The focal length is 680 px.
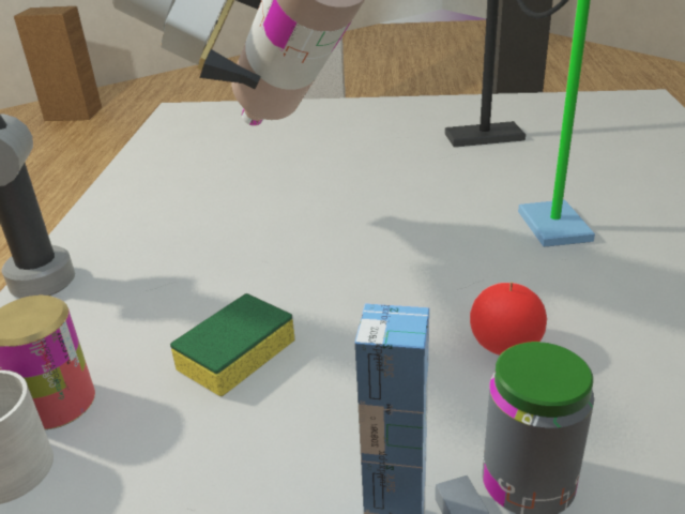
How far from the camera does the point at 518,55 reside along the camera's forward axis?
6.908 ft

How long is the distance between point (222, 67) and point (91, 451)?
40.1 centimetres

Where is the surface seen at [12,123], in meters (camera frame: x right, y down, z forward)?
(-0.375, -0.151, 0.772)

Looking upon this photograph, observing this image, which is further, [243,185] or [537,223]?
[243,185]

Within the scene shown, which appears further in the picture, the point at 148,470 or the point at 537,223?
the point at 537,223

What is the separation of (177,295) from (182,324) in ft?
0.21

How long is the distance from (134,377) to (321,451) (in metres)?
0.23

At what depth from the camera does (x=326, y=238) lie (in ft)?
3.04

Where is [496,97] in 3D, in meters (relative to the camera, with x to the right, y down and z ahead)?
(0.309, -0.320, 1.368)

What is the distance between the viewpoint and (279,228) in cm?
95.6

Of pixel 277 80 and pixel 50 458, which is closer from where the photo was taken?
pixel 50 458

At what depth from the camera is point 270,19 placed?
0.66m

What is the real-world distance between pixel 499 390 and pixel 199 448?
0.28 m

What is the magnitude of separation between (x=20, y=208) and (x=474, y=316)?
1.739 feet

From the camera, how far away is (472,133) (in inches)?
46.37

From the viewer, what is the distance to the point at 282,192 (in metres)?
1.05

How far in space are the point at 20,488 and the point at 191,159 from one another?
2.319ft

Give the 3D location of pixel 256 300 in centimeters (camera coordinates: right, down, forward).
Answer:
(-9.5, 4.8, 74.7)

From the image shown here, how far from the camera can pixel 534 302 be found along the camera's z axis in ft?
2.20

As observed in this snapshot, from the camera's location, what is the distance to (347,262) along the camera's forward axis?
87.1 cm

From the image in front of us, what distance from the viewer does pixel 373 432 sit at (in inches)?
17.91

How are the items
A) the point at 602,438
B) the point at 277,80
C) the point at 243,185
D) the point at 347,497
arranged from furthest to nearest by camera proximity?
the point at 243,185
the point at 277,80
the point at 602,438
the point at 347,497

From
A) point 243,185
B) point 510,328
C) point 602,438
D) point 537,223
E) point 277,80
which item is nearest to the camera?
point 602,438
